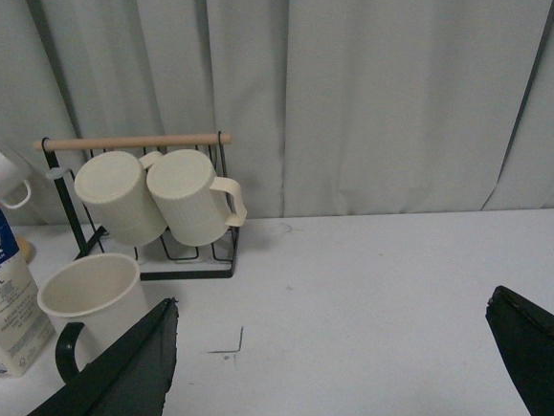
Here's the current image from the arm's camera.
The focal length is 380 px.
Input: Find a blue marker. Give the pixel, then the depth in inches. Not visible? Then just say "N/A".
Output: N/A
Input: Work out how far the milk is from the camera's viewpoint. Not visible? Then just say "N/A".
Output: roughly 14.3 inches
